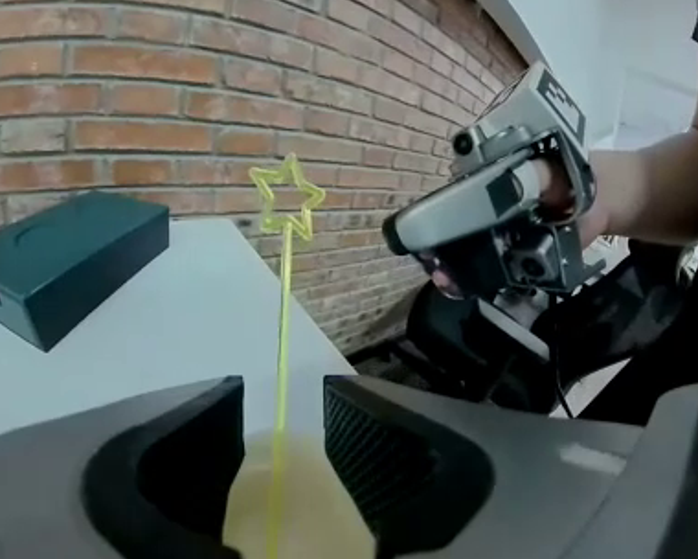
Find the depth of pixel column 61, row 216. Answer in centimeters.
22.2 centimeters
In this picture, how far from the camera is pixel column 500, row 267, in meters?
0.208 meters
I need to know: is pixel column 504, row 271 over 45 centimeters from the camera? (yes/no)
no
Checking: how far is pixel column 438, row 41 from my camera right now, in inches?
24.2 inches
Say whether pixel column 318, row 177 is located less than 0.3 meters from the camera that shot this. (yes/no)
no
